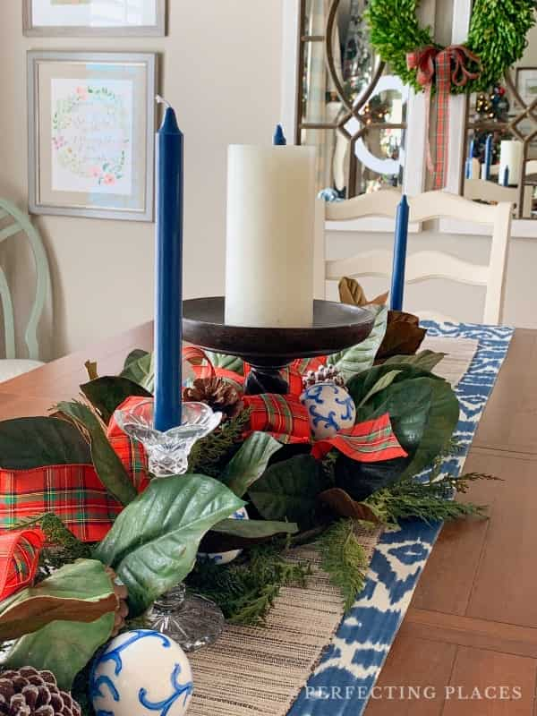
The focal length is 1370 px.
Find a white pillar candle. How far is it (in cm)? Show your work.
Pixel: (270, 236)
Endpoints: (268, 326), (272, 147)
Apparent span = √((272 − 268)² + (326 − 147)²) = 179 px
Actual span ≈ 17.4 cm
Distance = focal length × actual span / apparent span = 1370 × 17.4 / 179 = 133.2 cm
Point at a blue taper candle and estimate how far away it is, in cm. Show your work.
Pixel: (167, 272)
Endpoints: (167, 103), (167, 428)
Apparent span = 428 − 103 = 325 px
Actual span ≈ 25.7 cm
Distance = focal length × actual span / apparent span = 1370 × 25.7 / 325 = 108.3 cm
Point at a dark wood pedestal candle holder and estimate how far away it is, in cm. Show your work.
Pixel: (276, 339)
Endpoints: (184, 339), (369, 334)
Apparent span = √((369 − 184)² + (339 − 334)²) = 185 px
Actual span ≈ 17.8 cm
Distance = focal length × actual span / apparent span = 1370 × 17.8 / 185 = 131.8 cm
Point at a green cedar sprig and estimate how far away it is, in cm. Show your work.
Pixel: (426, 499)
Endpoints: (368, 506), (497, 479)
Apparent span = √((497 − 368)² + (506 − 479)²) = 132 px
Actual span ≈ 13.6 cm
Distance = focal length × actual span / apparent span = 1370 × 13.6 / 132 = 141.2 cm
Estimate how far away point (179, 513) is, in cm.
106.1
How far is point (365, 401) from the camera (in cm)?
146.4
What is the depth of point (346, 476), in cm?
135.9
